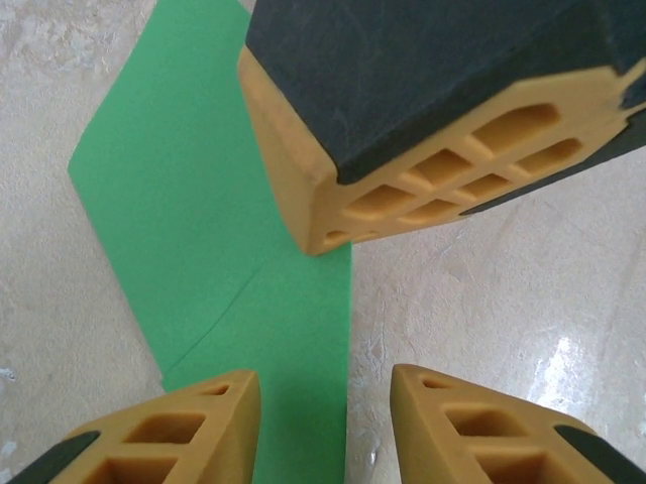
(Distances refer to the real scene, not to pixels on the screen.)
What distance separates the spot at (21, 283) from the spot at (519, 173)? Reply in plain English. Straight line: 17.0 cm.
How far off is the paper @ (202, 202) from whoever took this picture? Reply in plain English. 14.4 cm or so.
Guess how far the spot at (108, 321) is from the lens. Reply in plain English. I'd estimate 14.3 cm.
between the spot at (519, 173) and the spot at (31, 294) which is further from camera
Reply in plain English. That would be the spot at (31, 294).
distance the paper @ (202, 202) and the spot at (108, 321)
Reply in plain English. Around 5.5 cm, point to point.
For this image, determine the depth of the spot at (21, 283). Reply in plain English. The camera is 14.8 cm from the spot at (21, 283).
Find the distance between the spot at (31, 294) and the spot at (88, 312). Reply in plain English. Around 2.4 cm.
